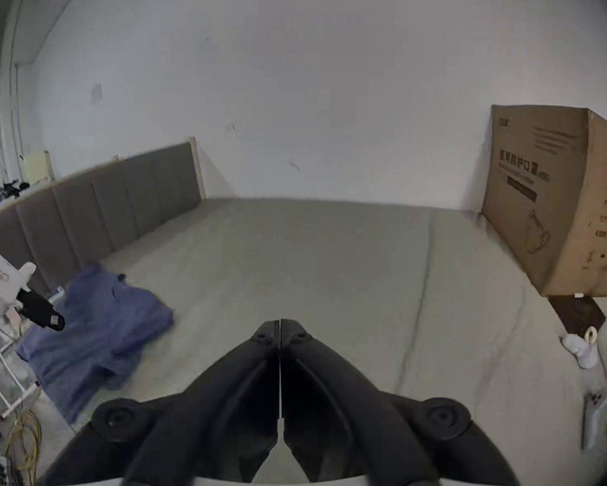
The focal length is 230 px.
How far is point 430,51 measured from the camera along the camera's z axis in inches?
25.13

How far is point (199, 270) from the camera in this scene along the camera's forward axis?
61.9 centimetres

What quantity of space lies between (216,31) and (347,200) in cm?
111.9

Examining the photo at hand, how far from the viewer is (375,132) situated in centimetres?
89.5

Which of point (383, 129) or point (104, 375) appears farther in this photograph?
point (383, 129)

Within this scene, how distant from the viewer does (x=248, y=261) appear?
66.0 cm

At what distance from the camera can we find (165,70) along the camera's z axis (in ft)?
3.11

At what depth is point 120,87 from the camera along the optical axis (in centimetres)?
106.2

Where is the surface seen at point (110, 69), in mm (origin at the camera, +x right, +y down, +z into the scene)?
(-1447, -1326, 997)

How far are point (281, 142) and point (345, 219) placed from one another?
49.5cm

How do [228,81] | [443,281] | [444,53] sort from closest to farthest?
[443,281]
[444,53]
[228,81]

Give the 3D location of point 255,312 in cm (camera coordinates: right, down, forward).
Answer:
(-10.1, 15.1, 47.9)

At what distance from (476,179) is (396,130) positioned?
1.441ft

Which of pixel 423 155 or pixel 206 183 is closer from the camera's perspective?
pixel 423 155

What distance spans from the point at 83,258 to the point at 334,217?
3.288 ft

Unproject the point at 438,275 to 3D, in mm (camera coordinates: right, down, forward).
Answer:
(357, 90, 548)

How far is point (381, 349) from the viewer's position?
38.3cm

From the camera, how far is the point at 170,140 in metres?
1.18

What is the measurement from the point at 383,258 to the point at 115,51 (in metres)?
2.18

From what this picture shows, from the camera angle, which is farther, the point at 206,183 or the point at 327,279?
the point at 206,183

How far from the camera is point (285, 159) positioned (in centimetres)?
106.5

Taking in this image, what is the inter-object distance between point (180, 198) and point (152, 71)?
0.90m

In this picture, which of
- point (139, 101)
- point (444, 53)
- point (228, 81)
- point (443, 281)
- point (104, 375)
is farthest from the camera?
point (139, 101)
